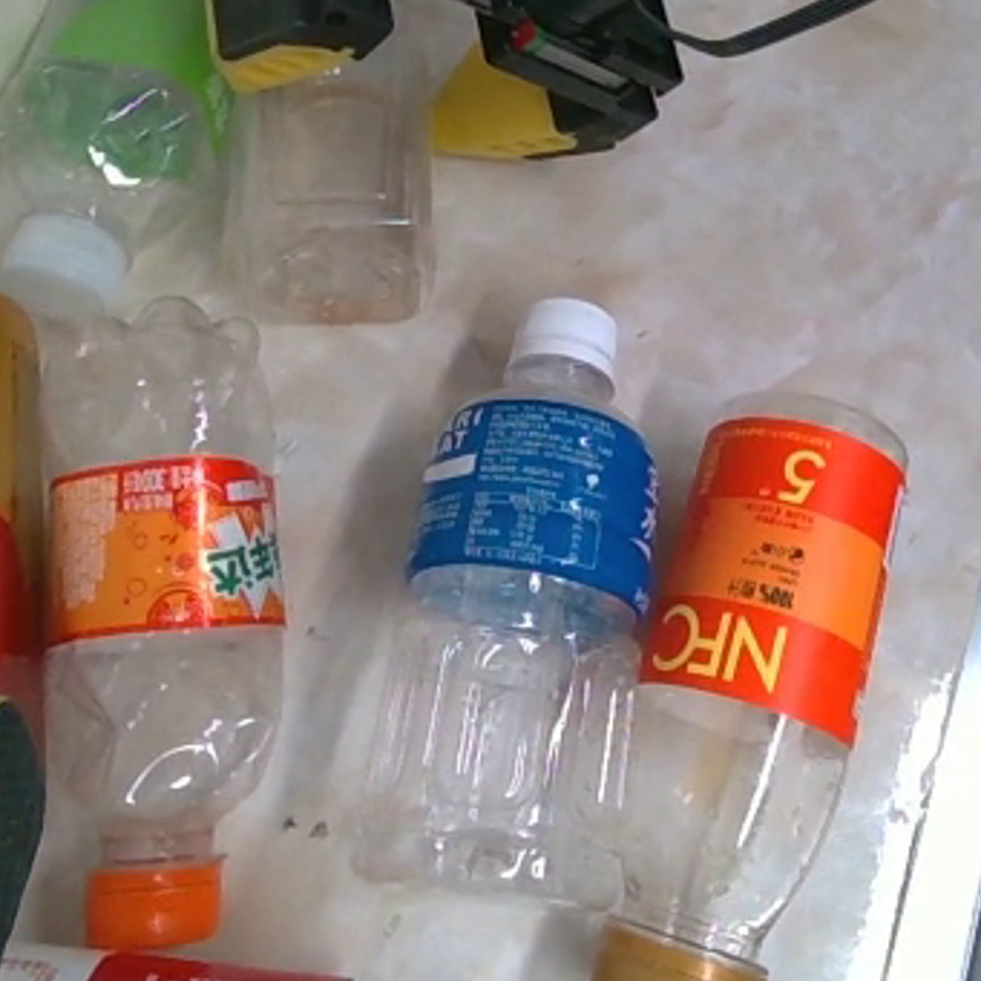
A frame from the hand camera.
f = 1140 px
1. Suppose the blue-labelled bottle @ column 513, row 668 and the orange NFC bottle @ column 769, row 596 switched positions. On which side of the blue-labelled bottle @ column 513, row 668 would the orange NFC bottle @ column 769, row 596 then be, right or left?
left
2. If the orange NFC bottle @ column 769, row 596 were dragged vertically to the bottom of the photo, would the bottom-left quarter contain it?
no
